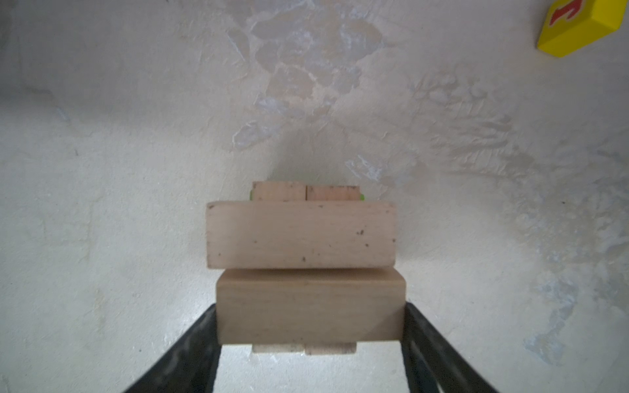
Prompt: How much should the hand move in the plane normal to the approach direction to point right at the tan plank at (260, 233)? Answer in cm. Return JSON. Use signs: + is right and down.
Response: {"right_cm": -1.9, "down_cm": -3.5}

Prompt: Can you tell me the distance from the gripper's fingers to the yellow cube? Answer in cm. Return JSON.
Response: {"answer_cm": 21.2}

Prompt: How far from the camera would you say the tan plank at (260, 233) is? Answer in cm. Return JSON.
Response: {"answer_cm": 8.7}

